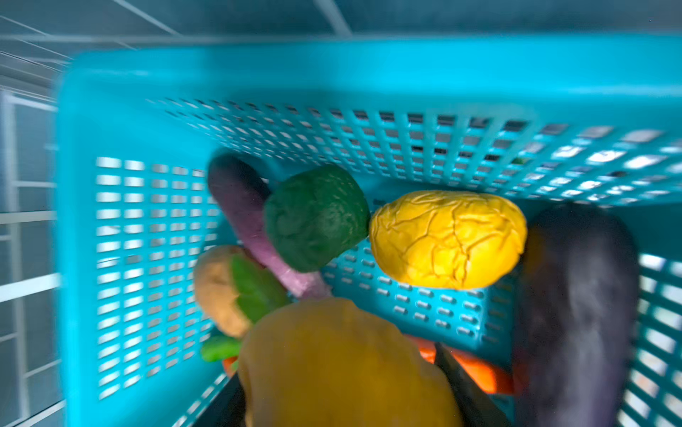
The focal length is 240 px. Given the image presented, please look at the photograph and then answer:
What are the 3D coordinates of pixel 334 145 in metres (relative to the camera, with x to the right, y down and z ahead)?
(-0.007, -0.040, 0.134)

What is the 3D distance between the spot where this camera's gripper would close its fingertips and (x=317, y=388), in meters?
0.03

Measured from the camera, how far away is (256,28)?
0.335 ft

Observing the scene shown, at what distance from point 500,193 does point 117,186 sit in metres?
0.25

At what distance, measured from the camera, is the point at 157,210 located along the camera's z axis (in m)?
0.19

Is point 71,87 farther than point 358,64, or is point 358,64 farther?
point 71,87

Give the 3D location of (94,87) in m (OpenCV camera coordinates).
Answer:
(-0.139, -0.070, 0.132)

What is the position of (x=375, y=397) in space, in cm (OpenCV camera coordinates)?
(0.8, 4.5, 6.7)

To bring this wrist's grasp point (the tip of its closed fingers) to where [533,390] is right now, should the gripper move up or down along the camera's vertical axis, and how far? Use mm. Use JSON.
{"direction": "down", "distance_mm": 31}

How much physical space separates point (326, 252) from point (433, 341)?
0.348ft

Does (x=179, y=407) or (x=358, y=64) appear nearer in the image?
(x=358, y=64)

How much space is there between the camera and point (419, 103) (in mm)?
77

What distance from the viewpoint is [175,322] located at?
213mm

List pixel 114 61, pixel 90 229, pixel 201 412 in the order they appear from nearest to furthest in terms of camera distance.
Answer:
pixel 201 412
pixel 114 61
pixel 90 229

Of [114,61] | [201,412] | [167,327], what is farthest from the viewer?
[167,327]

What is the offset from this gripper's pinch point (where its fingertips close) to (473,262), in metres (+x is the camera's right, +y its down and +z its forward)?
(0.061, -0.033, 0.019)

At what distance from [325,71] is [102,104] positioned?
15.4 cm

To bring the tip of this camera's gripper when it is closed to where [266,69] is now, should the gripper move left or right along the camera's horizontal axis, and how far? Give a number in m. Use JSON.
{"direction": "left", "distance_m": 0.028}

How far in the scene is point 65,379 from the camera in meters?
0.16

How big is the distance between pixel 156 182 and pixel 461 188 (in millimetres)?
218

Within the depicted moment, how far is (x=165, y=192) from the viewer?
0.19 metres

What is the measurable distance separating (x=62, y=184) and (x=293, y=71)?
0.548ft

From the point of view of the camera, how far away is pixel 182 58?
99mm

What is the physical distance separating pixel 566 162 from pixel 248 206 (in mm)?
179

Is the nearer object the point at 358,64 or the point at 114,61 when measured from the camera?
the point at 358,64

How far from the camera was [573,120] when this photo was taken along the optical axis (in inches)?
2.68

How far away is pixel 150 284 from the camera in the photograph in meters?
0.19
